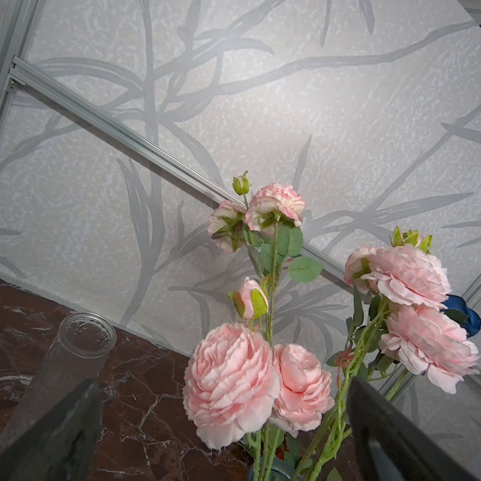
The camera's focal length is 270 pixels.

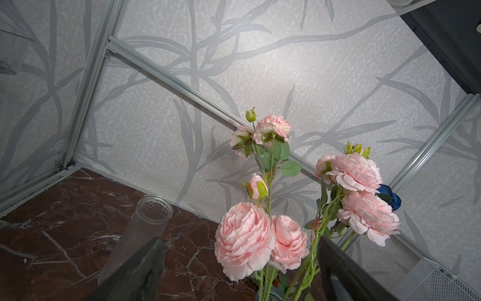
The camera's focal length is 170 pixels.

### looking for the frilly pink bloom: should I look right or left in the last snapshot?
right

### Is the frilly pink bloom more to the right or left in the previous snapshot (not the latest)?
right

